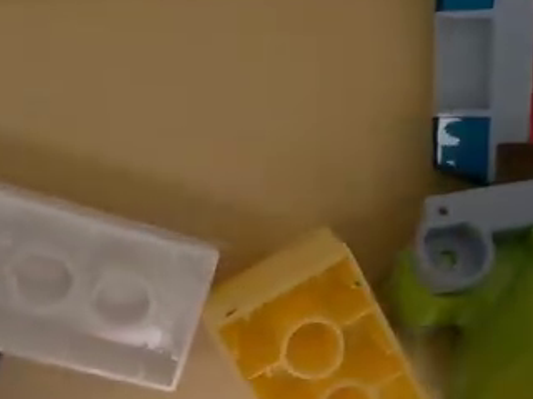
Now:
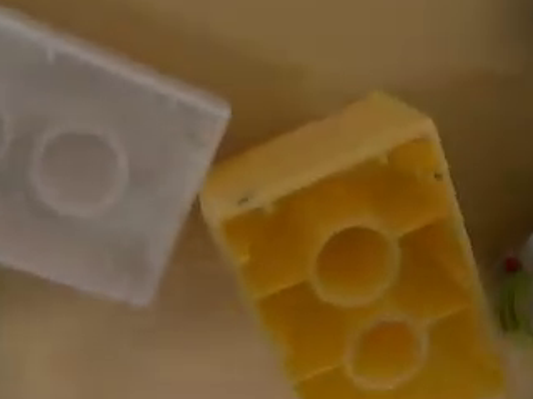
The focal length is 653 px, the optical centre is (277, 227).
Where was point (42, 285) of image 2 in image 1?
[102, 382]
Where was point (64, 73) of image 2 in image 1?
[108, 242]
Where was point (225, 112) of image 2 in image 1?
[215, 254]
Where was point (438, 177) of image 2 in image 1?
[358, 284]
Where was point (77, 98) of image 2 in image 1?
[117, 257]
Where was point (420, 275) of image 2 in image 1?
[362, 352]
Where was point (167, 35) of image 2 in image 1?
[174, 204]
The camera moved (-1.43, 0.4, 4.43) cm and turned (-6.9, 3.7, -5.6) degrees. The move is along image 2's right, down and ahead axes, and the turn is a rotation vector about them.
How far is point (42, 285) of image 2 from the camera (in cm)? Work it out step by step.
Match in image 1: (102, 382)
Lens distortion: small
With the camera's turn undone = (102, 382) rotated by (6.9, -3.7, 5.6) degrees = (49, 283)
Disparity in x = 49 − 42 = 7 px, too small to triangulate
Depth ≈ 11.0 cm
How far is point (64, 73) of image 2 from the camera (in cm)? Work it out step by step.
Match in image 1: (108, 242)
Lens distortion: small
With the camera's turn undone = (108, 242) rotated by (6.9, -3.7, 5.6) degrees = (64, 144)
Disparity in y = 144 − 73 = 71 px
Pixels from centre = 144 − 227 = -83 px
Depth = (focal length × move down − pixels from centre × move ahead) ÷ disparity = (653 × 0.4 − (-83) × 4.43) ÷ 71 = (261.2 − (-367.69)) ÷ 71 = 628.89 ÷ 71 = 8.9 cm
